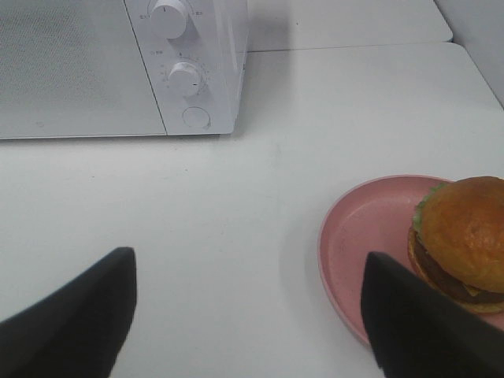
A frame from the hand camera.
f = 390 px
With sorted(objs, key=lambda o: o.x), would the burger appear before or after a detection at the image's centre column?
after
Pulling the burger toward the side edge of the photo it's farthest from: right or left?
left
